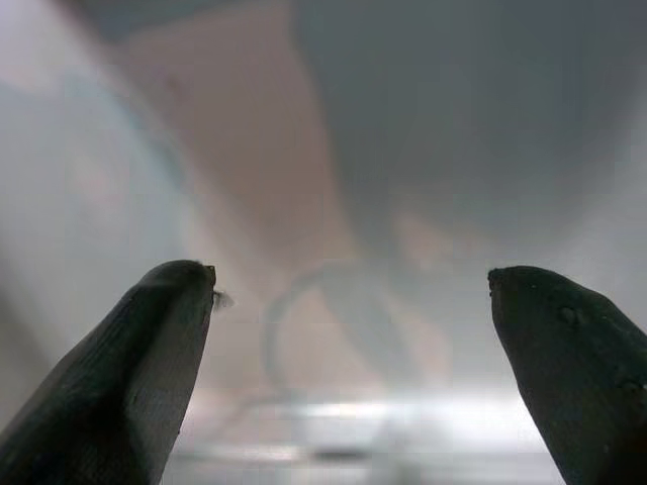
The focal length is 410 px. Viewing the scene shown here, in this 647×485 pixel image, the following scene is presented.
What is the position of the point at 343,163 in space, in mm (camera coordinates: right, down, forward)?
(6, -26, 141)

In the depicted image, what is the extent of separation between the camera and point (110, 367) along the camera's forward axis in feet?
0.20

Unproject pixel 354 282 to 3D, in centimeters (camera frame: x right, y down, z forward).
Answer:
(1.2, 1.8, 16.5)

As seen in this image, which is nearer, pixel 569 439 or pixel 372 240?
pixel 569 439

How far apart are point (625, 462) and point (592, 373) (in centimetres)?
1.3

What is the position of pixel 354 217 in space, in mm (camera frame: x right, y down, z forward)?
(11, -7, 151)

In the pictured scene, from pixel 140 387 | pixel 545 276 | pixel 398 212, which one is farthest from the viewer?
pixel 398 212

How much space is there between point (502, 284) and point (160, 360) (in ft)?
0.24

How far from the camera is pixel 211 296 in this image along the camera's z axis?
102mm

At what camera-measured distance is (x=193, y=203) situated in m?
0.16

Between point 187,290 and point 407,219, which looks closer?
point 187,290

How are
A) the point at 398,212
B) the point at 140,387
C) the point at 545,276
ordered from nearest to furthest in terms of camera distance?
the point at 140,387
the point at 545,276
the point at 398,212

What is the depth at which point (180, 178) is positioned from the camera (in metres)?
0.15

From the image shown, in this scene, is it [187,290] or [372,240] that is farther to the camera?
[372,240]

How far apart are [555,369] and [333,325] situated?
11.1cm

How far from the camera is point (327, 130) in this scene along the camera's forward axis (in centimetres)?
13.6

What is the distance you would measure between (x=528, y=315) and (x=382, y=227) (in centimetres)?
7.4

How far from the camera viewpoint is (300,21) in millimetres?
119

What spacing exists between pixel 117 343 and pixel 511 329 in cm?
7.8

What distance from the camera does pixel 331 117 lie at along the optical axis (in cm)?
13.4

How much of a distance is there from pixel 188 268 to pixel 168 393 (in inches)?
1.10

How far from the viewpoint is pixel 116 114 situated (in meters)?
0.14

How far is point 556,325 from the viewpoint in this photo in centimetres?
7.3
